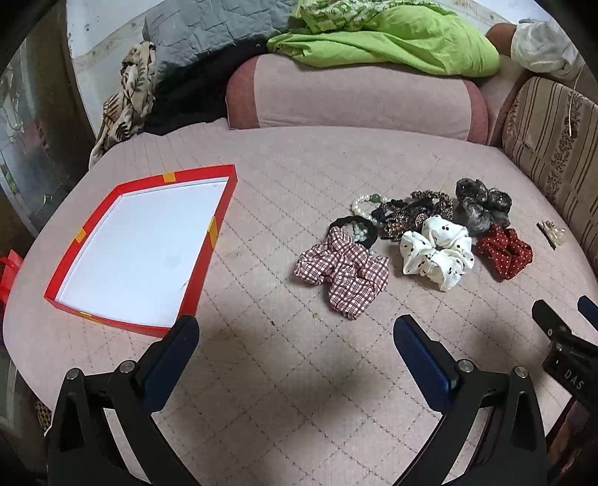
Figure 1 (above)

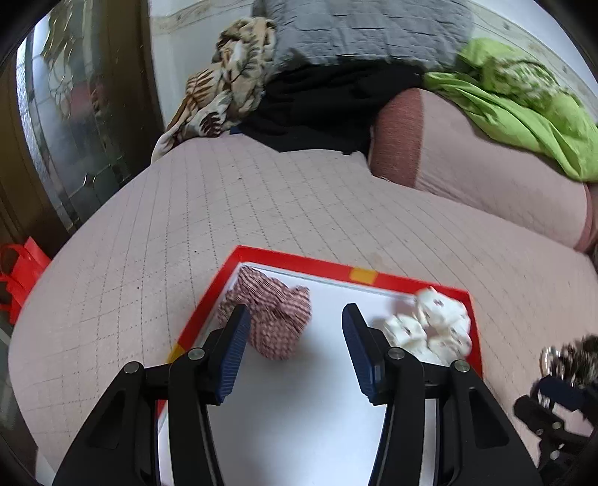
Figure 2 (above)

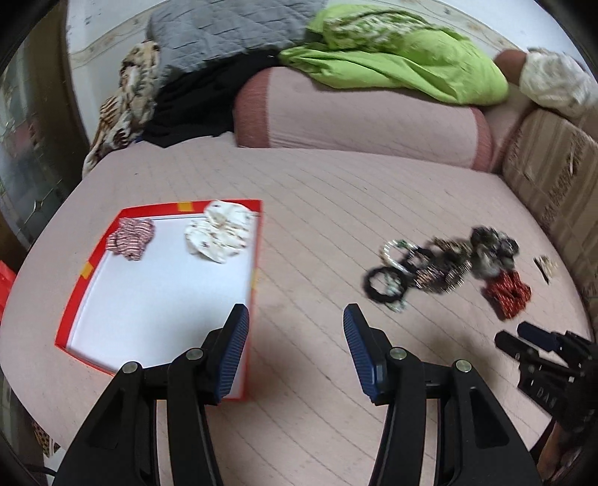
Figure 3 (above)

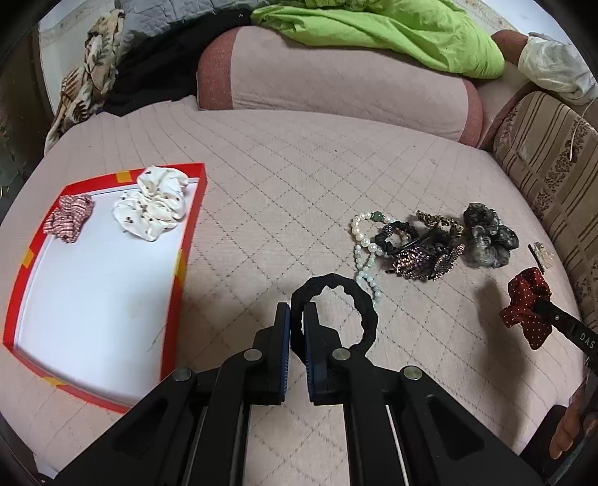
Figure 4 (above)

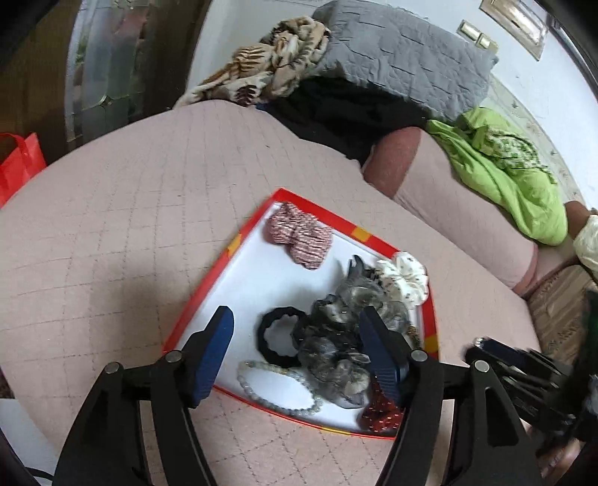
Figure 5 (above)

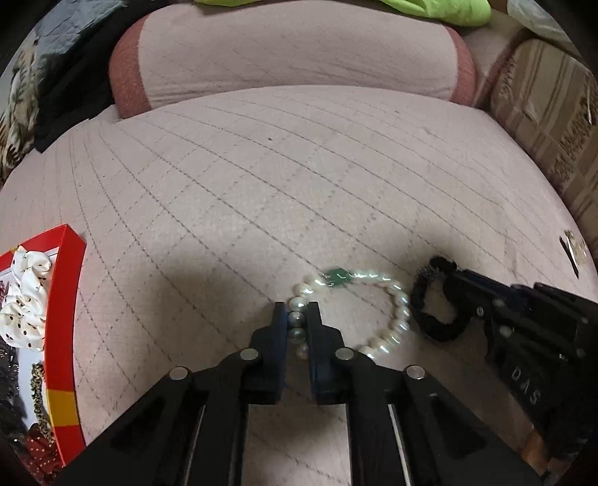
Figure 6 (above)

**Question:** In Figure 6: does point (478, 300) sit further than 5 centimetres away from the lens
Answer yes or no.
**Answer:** Yes

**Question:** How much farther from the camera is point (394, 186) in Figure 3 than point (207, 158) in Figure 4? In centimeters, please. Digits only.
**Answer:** 11.7

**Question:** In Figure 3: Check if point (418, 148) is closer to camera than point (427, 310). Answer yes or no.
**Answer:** No

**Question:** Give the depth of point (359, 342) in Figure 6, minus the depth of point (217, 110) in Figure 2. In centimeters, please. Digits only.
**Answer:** -36.5

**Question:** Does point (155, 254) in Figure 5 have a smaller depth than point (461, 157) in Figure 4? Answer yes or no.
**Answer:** Yes

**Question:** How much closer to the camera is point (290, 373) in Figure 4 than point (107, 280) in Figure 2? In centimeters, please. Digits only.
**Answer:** 8.1

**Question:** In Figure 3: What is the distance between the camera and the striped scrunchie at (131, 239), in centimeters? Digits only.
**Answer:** 26.4

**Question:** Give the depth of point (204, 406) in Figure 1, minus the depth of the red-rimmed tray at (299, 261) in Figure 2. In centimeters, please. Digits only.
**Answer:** -9.2

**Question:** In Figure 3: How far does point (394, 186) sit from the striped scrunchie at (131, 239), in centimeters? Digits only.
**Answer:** 46.9

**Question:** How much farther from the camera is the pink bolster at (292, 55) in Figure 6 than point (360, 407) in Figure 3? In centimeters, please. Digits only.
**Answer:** 10.6

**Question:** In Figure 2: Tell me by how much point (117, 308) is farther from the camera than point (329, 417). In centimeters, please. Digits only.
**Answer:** 6.4

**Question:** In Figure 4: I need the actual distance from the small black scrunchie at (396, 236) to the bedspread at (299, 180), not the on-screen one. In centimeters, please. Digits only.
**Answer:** 13.9

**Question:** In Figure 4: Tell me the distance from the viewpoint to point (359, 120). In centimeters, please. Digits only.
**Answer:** 42.9

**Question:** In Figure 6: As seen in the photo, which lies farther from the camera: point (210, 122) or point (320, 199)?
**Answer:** point (210, 122)

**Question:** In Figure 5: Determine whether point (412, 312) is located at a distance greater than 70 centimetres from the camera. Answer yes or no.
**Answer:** No

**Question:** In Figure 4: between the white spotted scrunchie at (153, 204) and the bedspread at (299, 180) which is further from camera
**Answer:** bedspread

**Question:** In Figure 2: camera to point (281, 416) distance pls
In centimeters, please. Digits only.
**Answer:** 14.5

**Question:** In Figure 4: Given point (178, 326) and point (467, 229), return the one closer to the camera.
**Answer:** point (178, 326)

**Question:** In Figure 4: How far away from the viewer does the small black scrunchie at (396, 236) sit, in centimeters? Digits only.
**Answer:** 24.9

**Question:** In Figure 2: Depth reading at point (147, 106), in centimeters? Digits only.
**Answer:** 65.2

